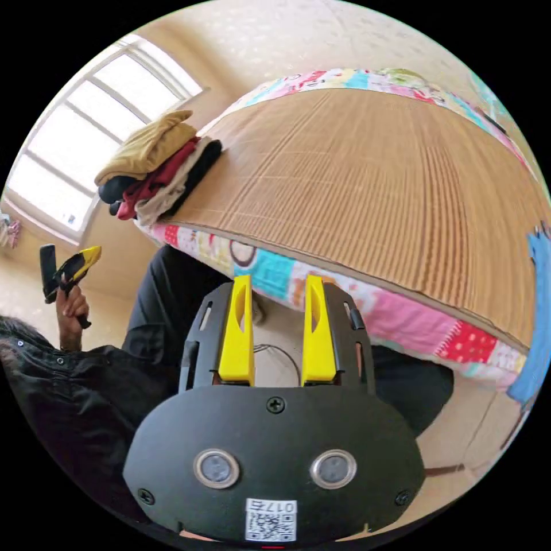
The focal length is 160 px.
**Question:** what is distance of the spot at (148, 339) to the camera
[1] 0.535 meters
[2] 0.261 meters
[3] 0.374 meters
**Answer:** 2

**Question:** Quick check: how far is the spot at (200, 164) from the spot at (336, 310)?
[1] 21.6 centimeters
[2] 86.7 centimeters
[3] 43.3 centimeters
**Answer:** 3

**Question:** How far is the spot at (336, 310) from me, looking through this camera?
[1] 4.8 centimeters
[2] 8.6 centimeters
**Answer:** 2

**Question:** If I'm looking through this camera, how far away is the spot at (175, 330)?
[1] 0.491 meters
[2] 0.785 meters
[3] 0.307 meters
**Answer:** 3

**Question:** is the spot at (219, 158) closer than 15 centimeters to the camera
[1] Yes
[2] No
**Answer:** 2

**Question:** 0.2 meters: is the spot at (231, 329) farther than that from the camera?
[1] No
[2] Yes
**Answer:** 1

